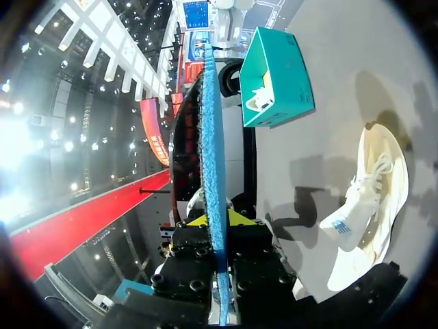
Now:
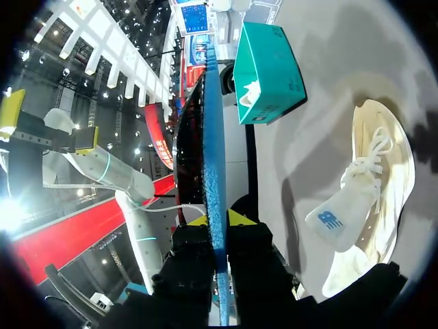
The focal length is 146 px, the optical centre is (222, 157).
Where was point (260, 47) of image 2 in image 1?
[274, 55]
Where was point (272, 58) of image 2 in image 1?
[285, 67]
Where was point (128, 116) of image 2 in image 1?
[124, 111]
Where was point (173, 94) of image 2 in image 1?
[170, 90]
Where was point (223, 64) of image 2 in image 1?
[223, 62]
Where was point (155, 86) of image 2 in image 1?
[152, 80]
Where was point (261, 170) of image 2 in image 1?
[260, 171]
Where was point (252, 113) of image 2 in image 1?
[259, 118]
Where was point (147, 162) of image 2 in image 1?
[141, 157]
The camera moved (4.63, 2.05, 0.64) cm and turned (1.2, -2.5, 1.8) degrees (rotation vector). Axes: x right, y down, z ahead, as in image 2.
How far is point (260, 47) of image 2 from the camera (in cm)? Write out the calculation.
In image 1: (274, 55)
Lens distortion: too large to triangulate
Depth ~ 31.7 cm
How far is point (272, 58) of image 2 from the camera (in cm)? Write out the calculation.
In image 1: (285, 67)
Lens distortion: too large to triangulate
Depth ~ 32.1 cm
